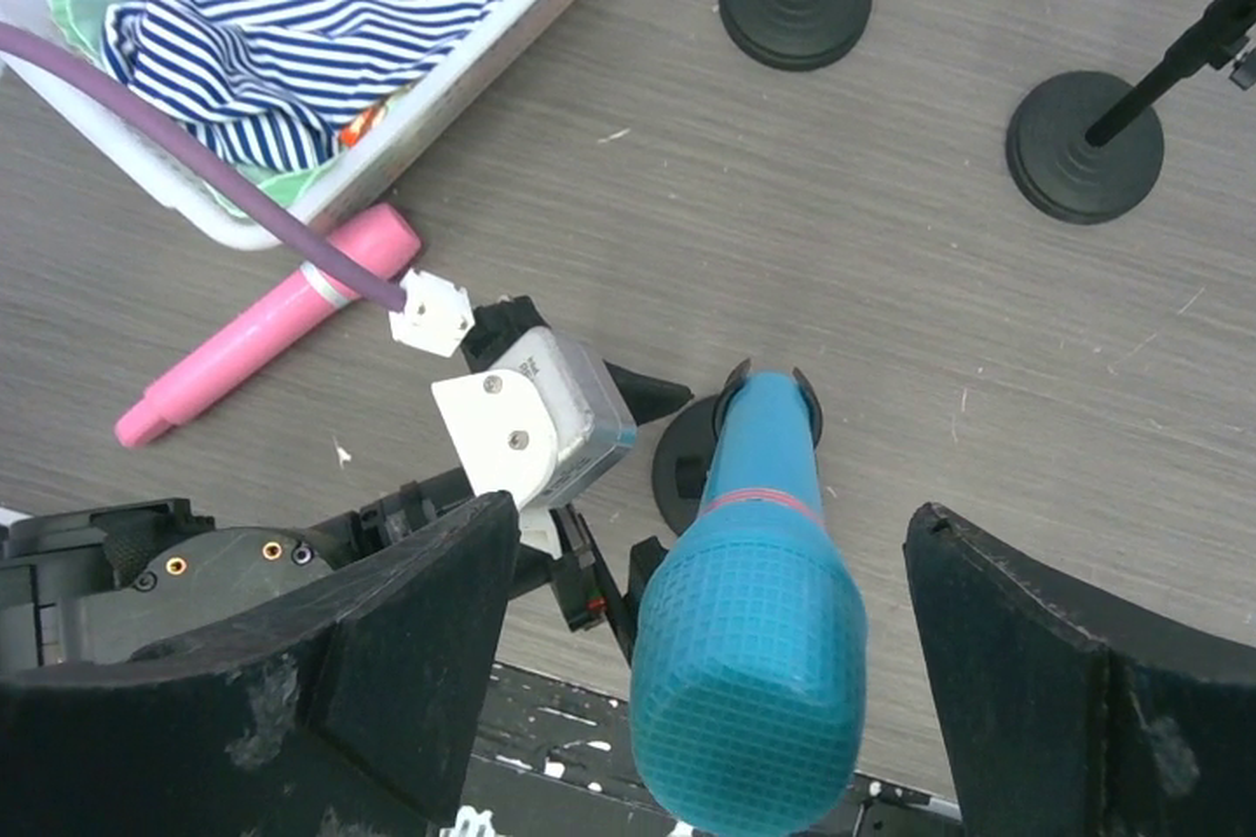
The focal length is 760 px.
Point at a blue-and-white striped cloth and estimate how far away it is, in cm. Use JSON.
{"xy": [262, 70], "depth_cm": 47.0}
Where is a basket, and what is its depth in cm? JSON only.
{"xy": [354, 178], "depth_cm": 42.5}
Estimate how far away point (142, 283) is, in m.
0.520
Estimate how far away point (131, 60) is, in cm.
43.9
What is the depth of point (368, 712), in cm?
9.0
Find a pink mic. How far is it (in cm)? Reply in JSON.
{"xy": [375, 236], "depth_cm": 48.6}
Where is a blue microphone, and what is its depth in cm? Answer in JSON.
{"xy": [750, 644], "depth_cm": 11.4}
